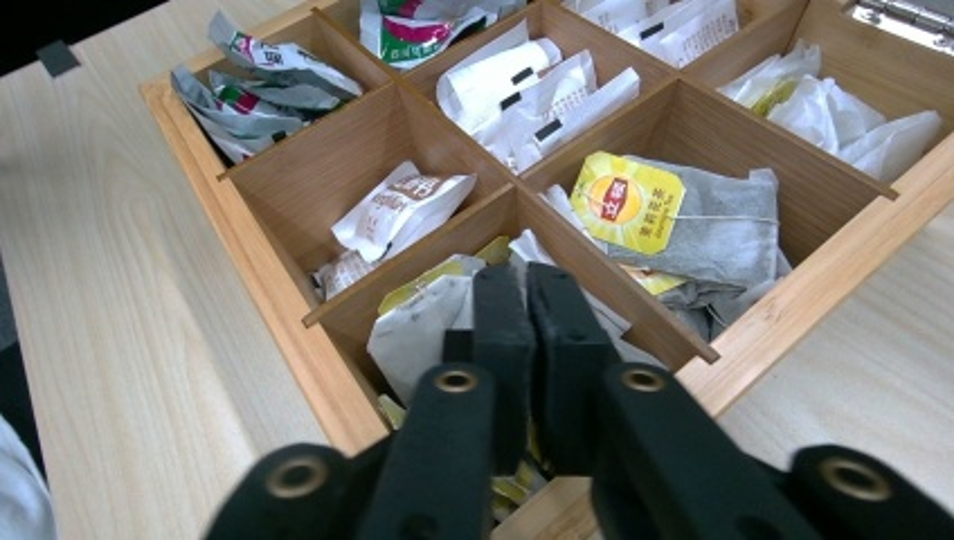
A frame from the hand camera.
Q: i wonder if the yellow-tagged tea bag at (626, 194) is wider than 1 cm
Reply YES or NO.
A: YES
